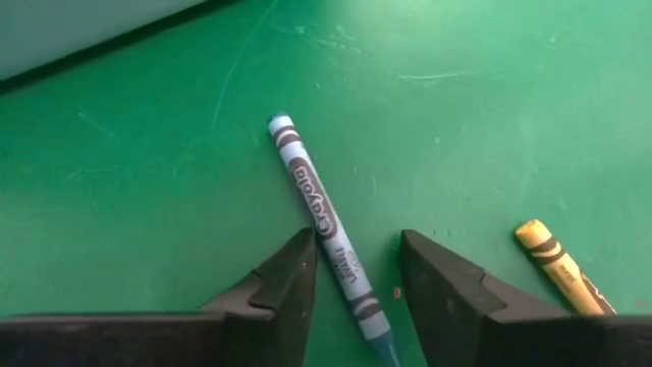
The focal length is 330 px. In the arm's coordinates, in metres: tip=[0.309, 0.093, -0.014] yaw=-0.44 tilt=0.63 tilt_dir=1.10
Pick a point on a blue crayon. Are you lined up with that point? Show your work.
Blue crayon: at (321, 208)
Going straight down, the gripper lands at: (359, 244)
Gap right in the image ≈ -0.012 m
Gap up in the image ≈ 0.010 m
Image right, in the arm's axes = (cos(yaw), sin(yaw)) = (cos(-0.44), sin(-0.44)) = (0.905, -0.426)
Image up, in the arm's axes = (-sin(yaw), cos(yaw)) = (0.426, 0.905)
Move = gap right × image right + gap up × image up = -0.012 × (0.905, -0.426) + 0.010 × (0.426, 0.905) = (-0.007, 0.014) m
Target = tip + move = (0.309, 0.093) + (-0.007, 0.014) = (0.302, 0.107) m
Length of the move = √((-0.007)² + 0.014²) = 0.016 m
Lined up (within 0.02 m)? 0.016 < 0.02, so yes
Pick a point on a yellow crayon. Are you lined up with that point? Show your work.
Yellow crayon: at (560, 270)
Going straight down, the gripper lands at: (359, 244)
Gap right in the image ≈ 0.057 m
Gap up in the image ≈ -0.009 m
Image right, in the arm's axes = (cos(yaw), sin(yaw)) = (cos(-0.44), sin(-0.44)) = (0.905, -0.426)
Image up, in the arm's axes = (-sin(yaw), cos(yaw)) = (0.426, 0.905)
Move = gap right × image right + gap up × image up = 0.057 × (0.905, -0.426) + (-0.009) × (0.426, 0.905) = (0.048, -0.032) m
Target = tip + move = (0.309, 0.093) + (0.048, -0.032) = (0.357, 0.061) m
Length of the move = √(0.048² + (-0.032)²) = 0.058 m
Lined up (within 0.02 m)? 0.058 ≥ 0.02, so no
